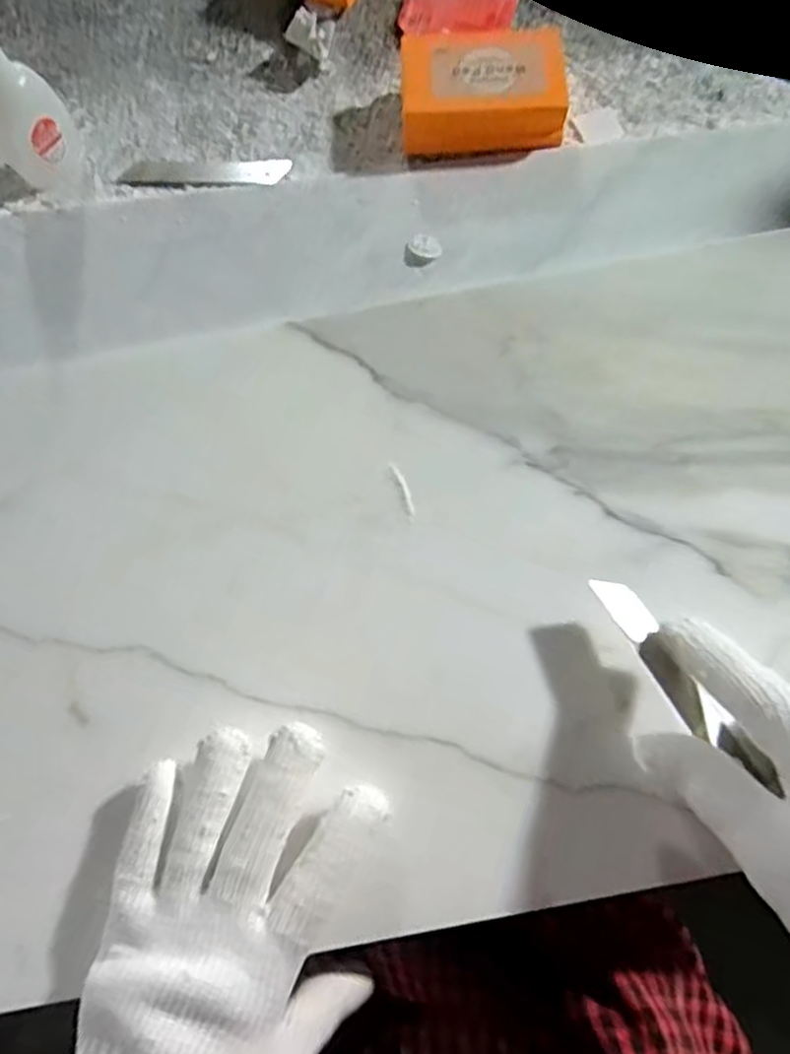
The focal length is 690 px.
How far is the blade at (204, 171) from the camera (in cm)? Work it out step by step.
Edge pixels: (121, 174), (289, 172)
Physical size ≈ 10.2 cm
Size in the image = √((289 − 121)² + (174 − 172)²) = 168 px
Depth = focal length × physical size / size in the image = 690 × 10.2 / 168 = 41.9 cm
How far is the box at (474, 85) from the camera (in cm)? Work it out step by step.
Edge pixels: (400, 92), (568, 92)
Physical size ≈ 9.7 cm
Size in the image = 568 − 400 = 168 px
Depth = focal length × physical size / size in the image = 690 × 9.7 / 168 = 39.8 cm
